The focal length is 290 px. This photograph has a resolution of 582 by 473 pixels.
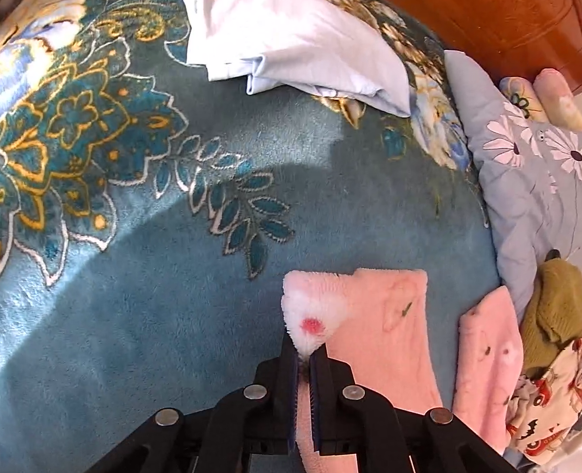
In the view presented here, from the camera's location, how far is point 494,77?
703 mm

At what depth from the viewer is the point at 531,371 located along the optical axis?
284 millimetres

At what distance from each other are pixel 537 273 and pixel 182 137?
523mm

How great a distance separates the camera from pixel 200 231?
16.0cm

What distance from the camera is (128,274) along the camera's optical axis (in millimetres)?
133

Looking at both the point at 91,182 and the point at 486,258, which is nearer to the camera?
the point at 91,182

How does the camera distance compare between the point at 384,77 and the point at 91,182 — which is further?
the point at 384,77

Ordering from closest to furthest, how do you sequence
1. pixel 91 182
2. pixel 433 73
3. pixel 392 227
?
pixel 91 182, pixel 392 227, pixel 433 73

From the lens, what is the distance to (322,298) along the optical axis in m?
0.139

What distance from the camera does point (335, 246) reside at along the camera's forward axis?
210mm

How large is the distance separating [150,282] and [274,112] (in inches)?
6.19

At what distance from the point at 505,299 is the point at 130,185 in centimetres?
46.2

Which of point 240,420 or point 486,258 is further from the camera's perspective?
point 486,258

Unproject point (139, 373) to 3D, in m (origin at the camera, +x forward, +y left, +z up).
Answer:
(0.123, 0.081, -0.071)

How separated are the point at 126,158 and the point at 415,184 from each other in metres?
0.276

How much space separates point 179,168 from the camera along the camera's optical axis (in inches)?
6.36

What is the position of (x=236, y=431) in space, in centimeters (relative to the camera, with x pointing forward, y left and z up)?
(5.7, 1.4, -4.7)

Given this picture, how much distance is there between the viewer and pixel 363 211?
9.23 inches

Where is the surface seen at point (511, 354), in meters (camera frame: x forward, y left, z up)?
(0.285, -0.310, -0.158)

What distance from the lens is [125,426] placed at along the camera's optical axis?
0.109 meters

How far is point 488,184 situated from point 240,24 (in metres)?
0.409

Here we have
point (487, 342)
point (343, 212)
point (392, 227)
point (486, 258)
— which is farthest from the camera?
point (486, 258)

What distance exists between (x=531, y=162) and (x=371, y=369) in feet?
2.081
